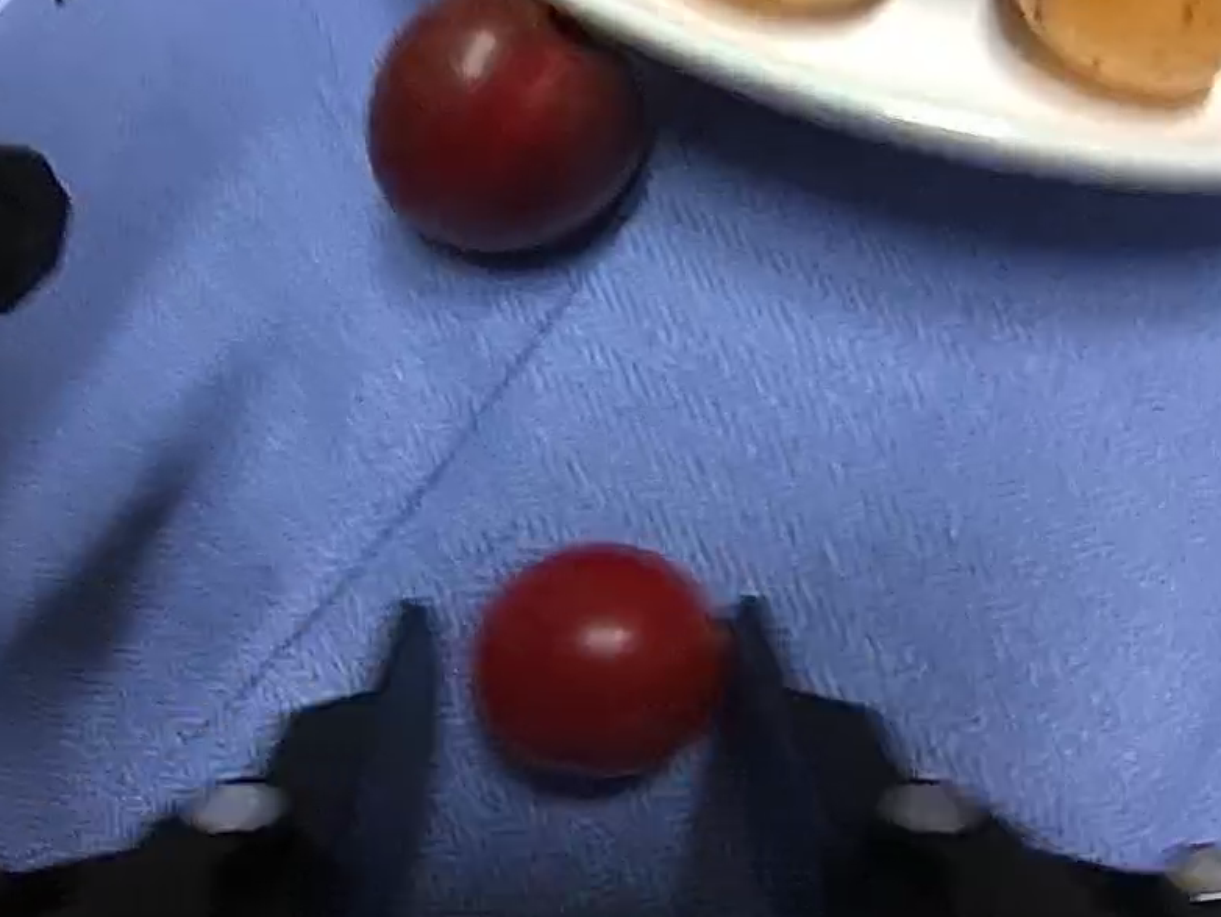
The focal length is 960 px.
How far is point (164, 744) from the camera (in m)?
0.135
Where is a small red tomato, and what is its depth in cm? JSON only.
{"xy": [603, 656], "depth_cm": 10.5}
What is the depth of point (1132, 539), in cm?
12.3
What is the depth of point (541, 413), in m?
0.144
